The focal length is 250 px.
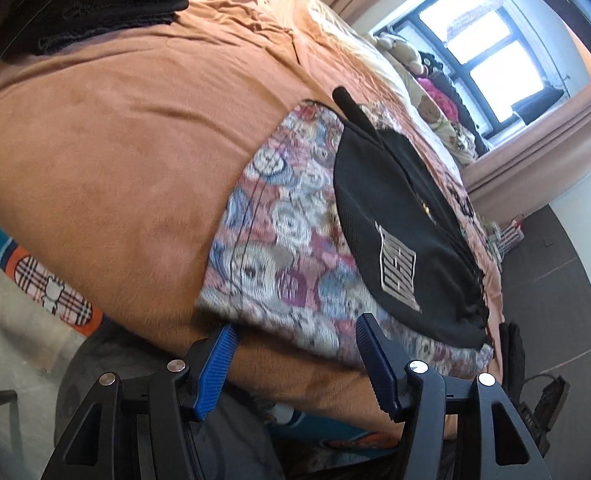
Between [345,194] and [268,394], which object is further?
[345,194]

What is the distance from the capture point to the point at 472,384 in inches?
2.32

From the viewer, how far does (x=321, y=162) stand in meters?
0.24

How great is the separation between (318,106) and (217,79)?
0.12m

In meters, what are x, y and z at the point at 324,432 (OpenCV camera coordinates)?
(0.046, 0.300, 0.301)

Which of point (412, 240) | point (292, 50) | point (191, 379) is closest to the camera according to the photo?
point (191, 379)

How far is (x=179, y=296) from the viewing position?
0.328 ft

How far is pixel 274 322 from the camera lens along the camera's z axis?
0.11m

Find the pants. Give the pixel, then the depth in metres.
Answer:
(293, 230), 0.158 metres

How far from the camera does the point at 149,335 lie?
0.09 metres

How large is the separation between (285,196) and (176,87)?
0.454 feet

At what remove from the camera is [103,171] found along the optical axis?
0.317ft

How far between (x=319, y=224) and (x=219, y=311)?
0.335 feet

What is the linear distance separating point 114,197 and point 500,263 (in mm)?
2186

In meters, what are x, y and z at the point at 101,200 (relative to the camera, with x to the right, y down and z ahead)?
(-0.092, -0.020, 0.091)

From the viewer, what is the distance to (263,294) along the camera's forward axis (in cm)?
11.8

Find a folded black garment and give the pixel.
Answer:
[91, 9]

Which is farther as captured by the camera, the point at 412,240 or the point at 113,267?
the point at 412,240

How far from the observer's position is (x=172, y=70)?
0.572 ft
